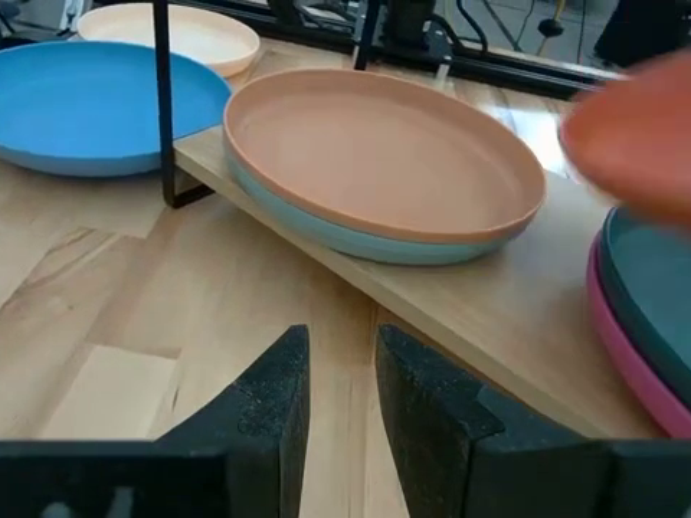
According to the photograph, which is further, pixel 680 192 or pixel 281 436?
pixel 680 192

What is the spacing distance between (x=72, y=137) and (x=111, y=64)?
0.11m

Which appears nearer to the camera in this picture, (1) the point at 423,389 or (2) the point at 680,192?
(1) the point at 423,389

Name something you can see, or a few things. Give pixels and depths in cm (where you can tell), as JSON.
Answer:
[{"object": "shelf", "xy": [423, 311], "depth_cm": 20.7}, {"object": "magenta plate", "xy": [631, 377]}, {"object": "pale blue plate", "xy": [346, 235], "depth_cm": 21.4}]

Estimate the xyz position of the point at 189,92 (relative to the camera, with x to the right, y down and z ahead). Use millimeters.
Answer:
(-130, -138, 379)

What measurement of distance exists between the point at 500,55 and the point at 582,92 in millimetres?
112

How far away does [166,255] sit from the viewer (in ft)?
0.85

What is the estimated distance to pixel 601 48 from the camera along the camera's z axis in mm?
3303

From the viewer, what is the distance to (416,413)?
82 mm

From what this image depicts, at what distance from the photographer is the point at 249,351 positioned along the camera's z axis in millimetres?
224

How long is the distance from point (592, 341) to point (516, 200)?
0.09 metres

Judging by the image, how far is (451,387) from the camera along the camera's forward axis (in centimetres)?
7.6

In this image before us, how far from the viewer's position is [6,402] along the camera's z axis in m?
0.18

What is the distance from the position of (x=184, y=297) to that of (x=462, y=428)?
0.663 ft

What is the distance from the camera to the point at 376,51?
557 mm

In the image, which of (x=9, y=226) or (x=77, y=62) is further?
(x=77, y=62)

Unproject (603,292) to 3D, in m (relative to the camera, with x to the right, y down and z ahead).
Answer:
(0.100, 0.013, 0.190)

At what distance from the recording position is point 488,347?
0.20 metres
